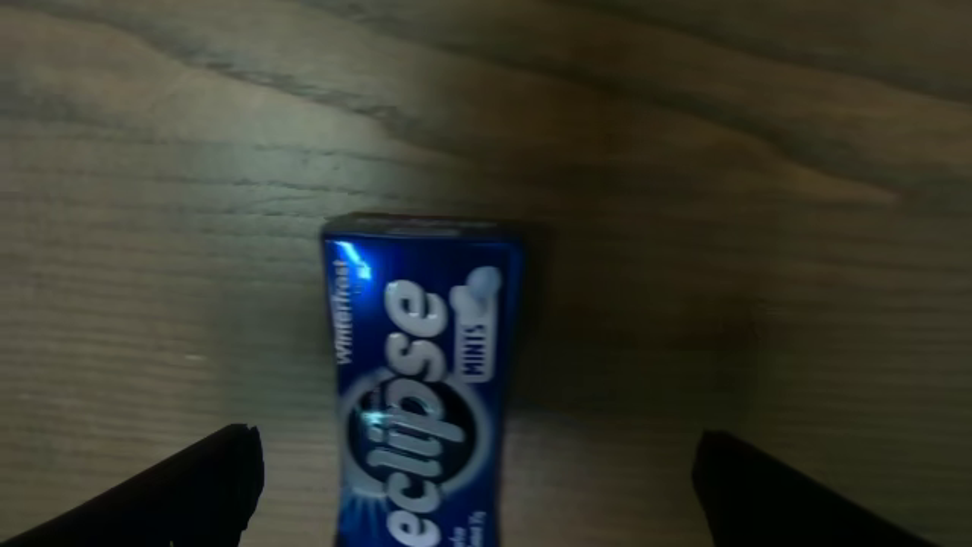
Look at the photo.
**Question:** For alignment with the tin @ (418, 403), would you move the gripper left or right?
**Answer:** left

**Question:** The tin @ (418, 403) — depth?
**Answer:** 9.8 cm

